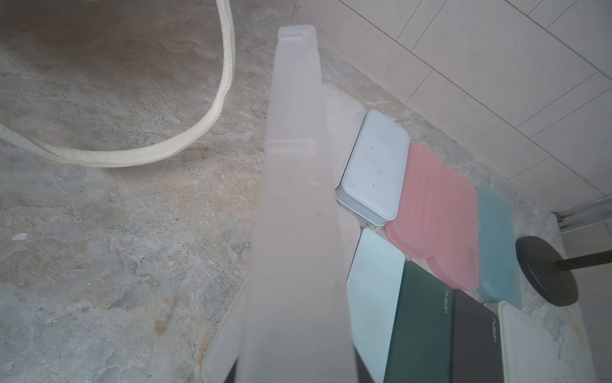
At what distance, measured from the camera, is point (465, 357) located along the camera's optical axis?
9.27 inches

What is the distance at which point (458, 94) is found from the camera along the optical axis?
46.6 centimetres

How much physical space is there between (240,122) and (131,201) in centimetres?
16.5

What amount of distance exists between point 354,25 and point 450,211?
39.9 cm

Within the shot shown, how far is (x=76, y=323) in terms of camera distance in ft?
0.549

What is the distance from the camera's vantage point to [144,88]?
11.25 inches

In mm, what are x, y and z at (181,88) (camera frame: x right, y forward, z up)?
(-166, 306, 149)

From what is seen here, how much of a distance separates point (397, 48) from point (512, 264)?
1.411 ft

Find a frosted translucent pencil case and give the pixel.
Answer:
(294, 199)

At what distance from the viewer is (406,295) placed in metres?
0.248

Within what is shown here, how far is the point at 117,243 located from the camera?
199 millimetres

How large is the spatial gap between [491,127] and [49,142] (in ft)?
2.452

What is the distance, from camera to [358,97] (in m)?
0.443

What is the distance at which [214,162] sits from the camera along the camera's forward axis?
0.882 ft

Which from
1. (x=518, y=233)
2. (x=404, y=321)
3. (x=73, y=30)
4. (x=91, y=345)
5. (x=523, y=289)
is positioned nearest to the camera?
(x=91, y=345)

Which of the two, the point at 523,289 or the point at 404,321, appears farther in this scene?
the point at 523,289

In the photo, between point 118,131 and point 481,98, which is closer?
point 118,131

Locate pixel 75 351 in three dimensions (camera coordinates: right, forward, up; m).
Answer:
(-0.167, 0.161, -0.105)
